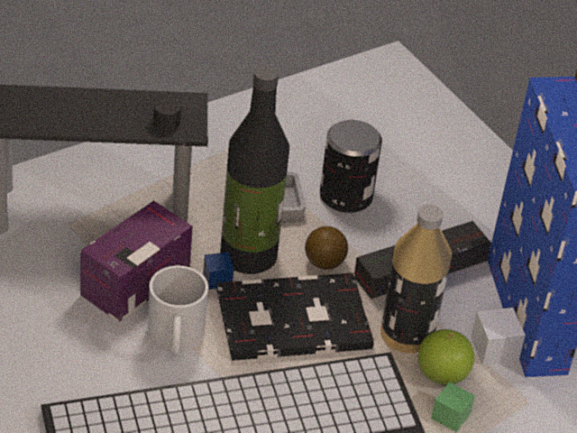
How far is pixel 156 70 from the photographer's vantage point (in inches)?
149.30

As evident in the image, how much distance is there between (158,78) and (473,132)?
1.490 meters

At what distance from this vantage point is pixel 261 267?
2148 millimetres

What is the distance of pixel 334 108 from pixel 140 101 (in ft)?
1.279

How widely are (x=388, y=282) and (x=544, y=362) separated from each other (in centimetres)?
22.7

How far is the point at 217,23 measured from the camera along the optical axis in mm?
3946

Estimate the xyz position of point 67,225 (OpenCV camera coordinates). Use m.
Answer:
(-0.292, 0.011, 2.191)

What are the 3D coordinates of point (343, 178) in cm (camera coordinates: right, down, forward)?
(7.2, -5.1, 220.8)

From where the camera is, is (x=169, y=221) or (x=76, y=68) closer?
(x=169, y=221)

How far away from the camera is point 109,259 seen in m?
2.036

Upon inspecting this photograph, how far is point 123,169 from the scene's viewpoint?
228.1cm

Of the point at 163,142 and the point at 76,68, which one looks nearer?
the point at 163,142

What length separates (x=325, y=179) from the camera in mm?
2233

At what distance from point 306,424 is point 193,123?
1.364 ft

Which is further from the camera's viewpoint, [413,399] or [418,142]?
[418,142]

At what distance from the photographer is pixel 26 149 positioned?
3556mm

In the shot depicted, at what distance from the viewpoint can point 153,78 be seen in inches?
148.41
